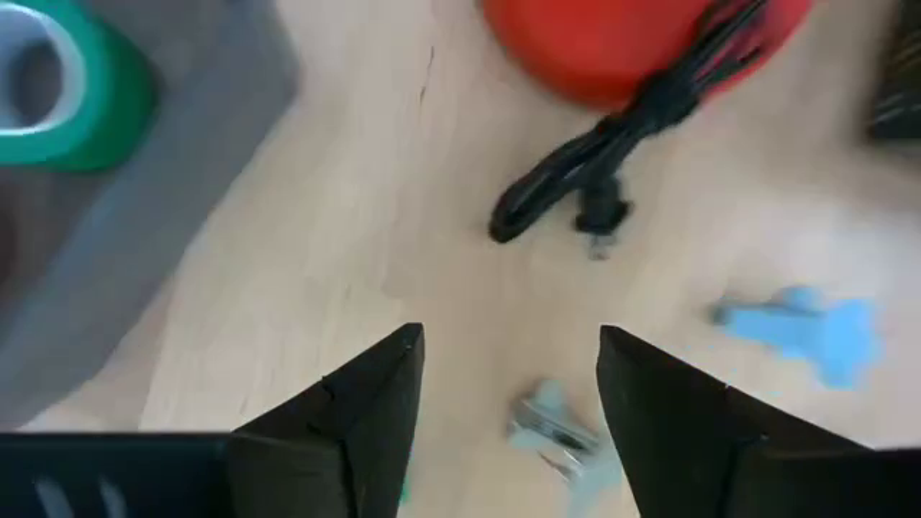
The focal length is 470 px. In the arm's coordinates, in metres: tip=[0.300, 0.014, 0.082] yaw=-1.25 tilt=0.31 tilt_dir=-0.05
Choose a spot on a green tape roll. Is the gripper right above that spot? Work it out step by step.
Green tape roll: at (81, 137)
Going straight down, the gripper lands at: (464, 295)
Error right in the picture ≈ -0.131 m
Error up in the picture ≈ 0.059 m
Picture right, in the arm's axes = (cos(yaw), sin(yaw)) = (cos(-1.25), sin(-1.25)) = (0.315, -0.949)
Picture up, in the arm's axes = (-sin(yaw), cos(yaw)) = (0.949, 0.315)
Move = error right * picture right + error up * picture up = -0.131 * (0.315, -0.949) + 0.059 * (0.949, 0.315) = (0.015, 0.143) m
Goal = tip + move = (0.300, 0.014) + (0.015, 0.143) = (0.315, 0.157) m
Distance to move = sqrt(0.015^2 + 0.143^2) = 0.144 m
Lined up (within 0.02 m)? 0.144 >= 0.02, so no
